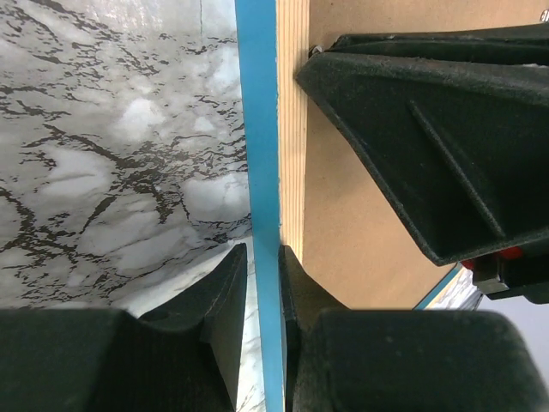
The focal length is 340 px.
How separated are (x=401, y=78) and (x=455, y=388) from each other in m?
0.089

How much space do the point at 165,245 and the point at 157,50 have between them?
0.069 m

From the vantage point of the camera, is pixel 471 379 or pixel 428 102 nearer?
pixel 471 379

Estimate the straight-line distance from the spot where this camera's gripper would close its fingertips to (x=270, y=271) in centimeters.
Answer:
1.8

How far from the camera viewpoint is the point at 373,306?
0.972 feet

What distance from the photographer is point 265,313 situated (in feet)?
0.612

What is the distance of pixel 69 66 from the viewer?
0.087 m

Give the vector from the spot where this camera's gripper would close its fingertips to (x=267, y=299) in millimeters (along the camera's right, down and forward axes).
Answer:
(1, 29, 29)

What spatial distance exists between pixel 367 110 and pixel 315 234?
87 mm

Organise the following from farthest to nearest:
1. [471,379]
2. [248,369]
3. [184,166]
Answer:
1. [248,369]
2. [184,166]
3. [471,379]

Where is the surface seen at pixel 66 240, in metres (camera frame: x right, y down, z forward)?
(-0.066, 0.010, 0.105)

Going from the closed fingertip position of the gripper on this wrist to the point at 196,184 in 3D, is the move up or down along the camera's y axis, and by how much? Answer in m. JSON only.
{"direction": "up", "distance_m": 0.028}

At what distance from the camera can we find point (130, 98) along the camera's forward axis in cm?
10.0

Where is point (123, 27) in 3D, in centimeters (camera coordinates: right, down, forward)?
(-4.2, -5.0, 9.2)

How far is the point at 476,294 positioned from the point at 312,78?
2.716ft

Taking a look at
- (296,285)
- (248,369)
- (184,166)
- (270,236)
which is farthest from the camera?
(248,369)

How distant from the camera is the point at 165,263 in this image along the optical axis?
0.443 feet

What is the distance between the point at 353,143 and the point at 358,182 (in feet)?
0.246

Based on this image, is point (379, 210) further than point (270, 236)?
Yes

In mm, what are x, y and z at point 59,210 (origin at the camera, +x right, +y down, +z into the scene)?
(-65, 0, 100)

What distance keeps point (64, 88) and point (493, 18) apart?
254mm

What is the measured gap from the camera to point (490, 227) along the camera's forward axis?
0.331 ft

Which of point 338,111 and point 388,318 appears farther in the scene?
point 338,111

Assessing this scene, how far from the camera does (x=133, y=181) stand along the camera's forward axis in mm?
112

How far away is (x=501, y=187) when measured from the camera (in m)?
0.100

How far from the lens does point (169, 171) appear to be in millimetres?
119

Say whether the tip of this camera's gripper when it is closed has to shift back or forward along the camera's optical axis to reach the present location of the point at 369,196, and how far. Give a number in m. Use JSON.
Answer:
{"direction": "forward", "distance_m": 0.054}
